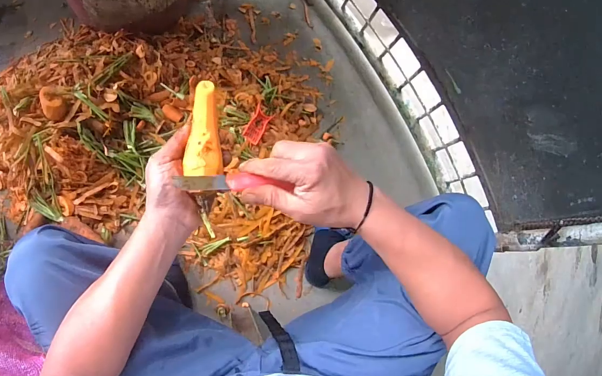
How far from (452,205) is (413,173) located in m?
0.544

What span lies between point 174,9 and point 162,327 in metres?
0.831

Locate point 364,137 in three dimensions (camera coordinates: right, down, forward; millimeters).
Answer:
(190, -143, 952)

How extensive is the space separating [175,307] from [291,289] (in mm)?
448

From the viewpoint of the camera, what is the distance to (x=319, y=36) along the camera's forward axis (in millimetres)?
958

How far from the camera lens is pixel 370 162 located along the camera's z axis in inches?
37.75

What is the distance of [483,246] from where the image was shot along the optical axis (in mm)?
418

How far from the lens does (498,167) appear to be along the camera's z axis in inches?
27.00

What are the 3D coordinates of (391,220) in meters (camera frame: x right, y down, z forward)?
(0.102, 0.036, 0.359)

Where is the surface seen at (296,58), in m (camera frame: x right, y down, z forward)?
(-0.001, -0.378, 0.929)

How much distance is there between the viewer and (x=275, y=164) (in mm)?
337

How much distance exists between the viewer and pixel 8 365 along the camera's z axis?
1.469ft

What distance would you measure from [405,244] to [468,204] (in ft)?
0.501

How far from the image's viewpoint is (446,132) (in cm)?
101.5

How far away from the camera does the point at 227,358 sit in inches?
16.33

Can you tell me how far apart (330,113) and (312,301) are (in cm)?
51.6

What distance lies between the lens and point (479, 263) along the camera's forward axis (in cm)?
41.6

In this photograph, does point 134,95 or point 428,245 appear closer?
point 428,245

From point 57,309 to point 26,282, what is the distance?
51 mm
